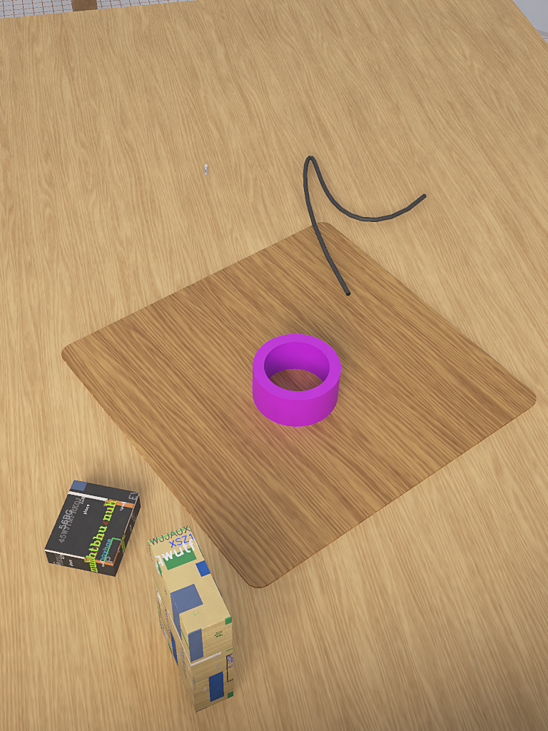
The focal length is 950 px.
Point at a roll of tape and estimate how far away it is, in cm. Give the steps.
Pixel: (301, 358)
Edge pixels: (296, 334), (296, 426)
Apparent span = 426 - 334 = 92 px
Real span: about 11.2 cm
Distance = focal length * real span / apparent span = 950 * 11.2 / 92 = 115.7 cm
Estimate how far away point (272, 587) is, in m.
0.964
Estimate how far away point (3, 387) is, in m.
1.130
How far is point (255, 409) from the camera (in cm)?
111.3
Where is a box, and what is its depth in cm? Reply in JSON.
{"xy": [193, 617], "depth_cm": 76.8}
